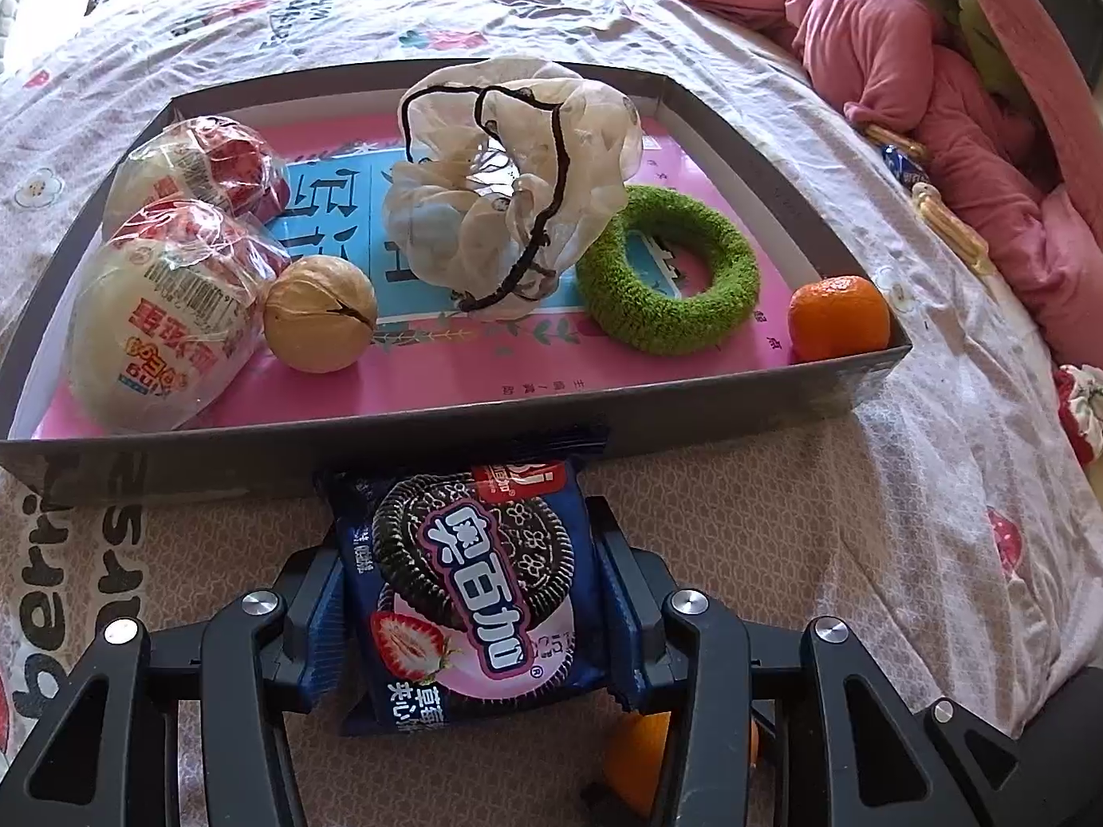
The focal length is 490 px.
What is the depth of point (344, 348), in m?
0.128
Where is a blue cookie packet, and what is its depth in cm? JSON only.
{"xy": [477, 590], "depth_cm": 9.0}
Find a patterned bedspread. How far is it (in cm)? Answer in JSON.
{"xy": [766, 527], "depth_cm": 12.5}
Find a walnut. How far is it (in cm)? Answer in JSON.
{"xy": [321, 313], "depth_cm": 12.1}
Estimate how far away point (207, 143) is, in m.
0.140
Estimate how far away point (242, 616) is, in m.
0.071
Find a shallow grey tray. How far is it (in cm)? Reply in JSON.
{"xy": [407, 428], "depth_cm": 10.1}
